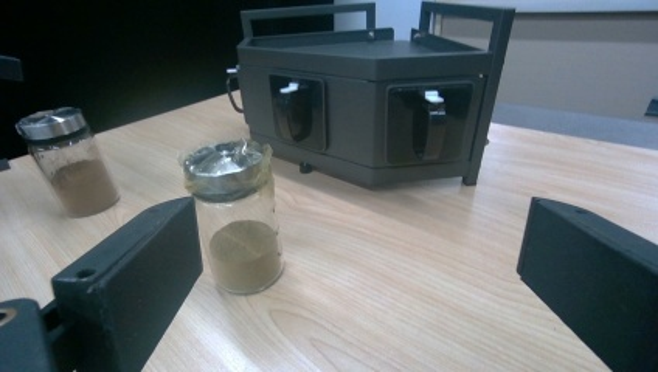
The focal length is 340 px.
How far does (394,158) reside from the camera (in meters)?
0.38

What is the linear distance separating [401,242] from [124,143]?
54.3 cm

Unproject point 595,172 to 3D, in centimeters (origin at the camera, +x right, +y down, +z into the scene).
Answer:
(34.4, -1.7, 43.2)

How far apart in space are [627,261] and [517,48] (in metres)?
1.69

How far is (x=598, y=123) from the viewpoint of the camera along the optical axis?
4.437 feet

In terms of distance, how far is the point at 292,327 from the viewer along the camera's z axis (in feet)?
0.83

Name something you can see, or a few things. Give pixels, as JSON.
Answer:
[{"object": "film-wrapped lid", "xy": [225, 166]}]

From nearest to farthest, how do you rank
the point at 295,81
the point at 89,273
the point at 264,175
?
1. the point at 89,273
2. the point at 264,175
3. the point at 295,81

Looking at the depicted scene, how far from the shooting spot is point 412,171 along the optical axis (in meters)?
0.39

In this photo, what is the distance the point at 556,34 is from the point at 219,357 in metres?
1.67

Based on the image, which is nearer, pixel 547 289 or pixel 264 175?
pixel 547 289

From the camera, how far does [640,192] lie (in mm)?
384

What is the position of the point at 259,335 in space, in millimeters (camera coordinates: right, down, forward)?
(-50, 110, 248)

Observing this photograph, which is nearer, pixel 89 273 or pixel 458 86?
pixel 89 273

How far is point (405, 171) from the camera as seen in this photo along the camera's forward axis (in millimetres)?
390

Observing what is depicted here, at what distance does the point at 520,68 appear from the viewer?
1.48 metres

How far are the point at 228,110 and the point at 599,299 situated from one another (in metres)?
0.76

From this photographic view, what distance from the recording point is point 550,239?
0.08 meters
